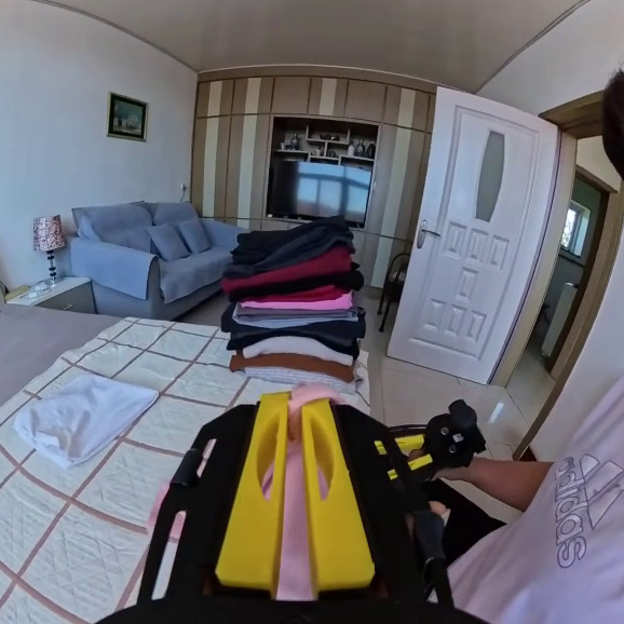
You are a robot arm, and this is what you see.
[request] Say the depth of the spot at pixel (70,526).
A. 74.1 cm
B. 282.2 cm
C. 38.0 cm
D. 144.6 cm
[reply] C. 38.0 cm
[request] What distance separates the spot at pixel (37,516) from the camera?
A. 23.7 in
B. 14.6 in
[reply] B. 14.6 in
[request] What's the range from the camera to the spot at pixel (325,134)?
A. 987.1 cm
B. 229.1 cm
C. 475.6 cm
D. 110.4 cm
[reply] C. 475.6 cm
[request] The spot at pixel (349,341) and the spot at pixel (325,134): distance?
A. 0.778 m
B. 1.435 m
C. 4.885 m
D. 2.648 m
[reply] C. 4.885 m
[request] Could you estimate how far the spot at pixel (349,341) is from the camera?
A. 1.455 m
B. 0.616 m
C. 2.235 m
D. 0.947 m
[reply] D. 0.947 m
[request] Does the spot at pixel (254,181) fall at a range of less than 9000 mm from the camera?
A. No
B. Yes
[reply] B. Yes
